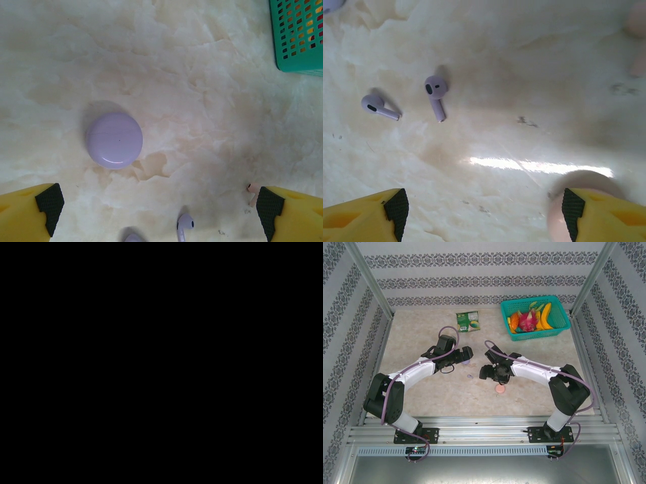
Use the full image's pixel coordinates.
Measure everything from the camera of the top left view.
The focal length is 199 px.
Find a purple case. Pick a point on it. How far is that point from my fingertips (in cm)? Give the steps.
Where the fingertips would meet: at (159, 195), depth ≈ 9.4 cm
Purple case: at (114, 140), depth ≈ 16.3 cm
Forward = object depth - fingertip depth = 16.3 - 9.4 = 6.9 cm
Right of the fingertips ≈ -3.7 cm
Down from the fingertips ≈ -2.0 cm
Straight-line distance = √(forward² + right² + down²) = √(6.9² + (-3.7)² + (-2.0)²) = 8.1 cm
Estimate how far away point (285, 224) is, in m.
0.08
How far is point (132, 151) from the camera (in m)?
0.17
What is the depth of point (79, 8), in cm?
17.7
